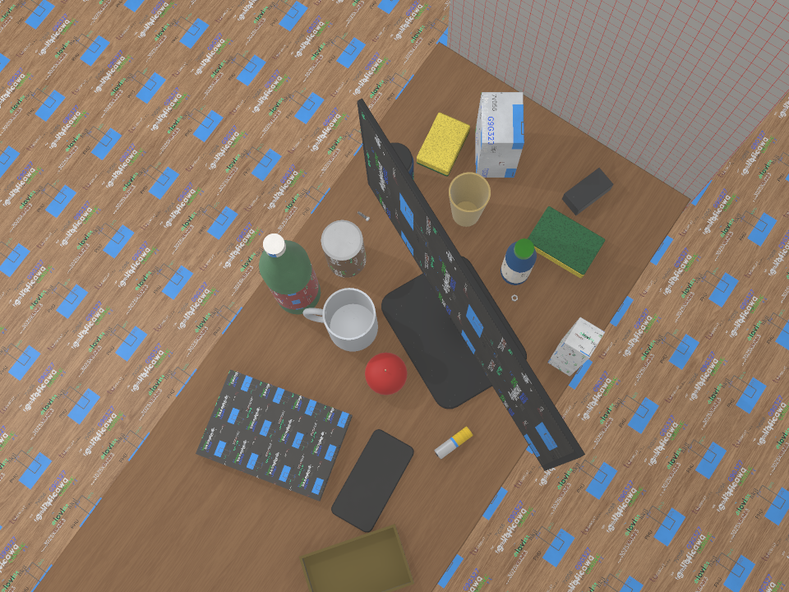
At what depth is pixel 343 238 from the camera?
1.572 meters

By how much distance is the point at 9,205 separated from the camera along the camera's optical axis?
2645mm

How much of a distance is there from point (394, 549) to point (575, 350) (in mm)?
433

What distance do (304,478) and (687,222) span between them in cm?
143.8

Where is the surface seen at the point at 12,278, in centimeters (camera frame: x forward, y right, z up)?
(260.1, -99.2, 4.6)

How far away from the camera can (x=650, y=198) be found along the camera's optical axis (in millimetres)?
1704

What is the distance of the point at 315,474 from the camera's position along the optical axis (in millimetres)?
1593

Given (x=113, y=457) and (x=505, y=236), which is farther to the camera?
(x=113, y=457)

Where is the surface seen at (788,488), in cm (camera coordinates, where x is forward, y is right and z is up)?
(244.8, 96.3, -47.1)

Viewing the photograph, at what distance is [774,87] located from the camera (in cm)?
136.4

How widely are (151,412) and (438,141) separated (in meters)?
1.200

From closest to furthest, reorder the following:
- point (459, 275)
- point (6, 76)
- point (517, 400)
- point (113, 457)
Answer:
point (459, 275)
point (517, 400)
point (113, 457)
point (6, 76)

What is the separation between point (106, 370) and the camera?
2.544m

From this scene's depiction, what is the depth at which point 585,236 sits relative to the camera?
1.660 metres

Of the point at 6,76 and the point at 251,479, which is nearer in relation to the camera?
the point at 251,479

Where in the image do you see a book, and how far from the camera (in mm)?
(274,435), 1607 mm

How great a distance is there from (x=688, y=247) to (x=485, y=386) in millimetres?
1168

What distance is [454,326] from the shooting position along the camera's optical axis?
5.419 feet

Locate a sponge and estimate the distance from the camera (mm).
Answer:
[443, 144], 1703 mm
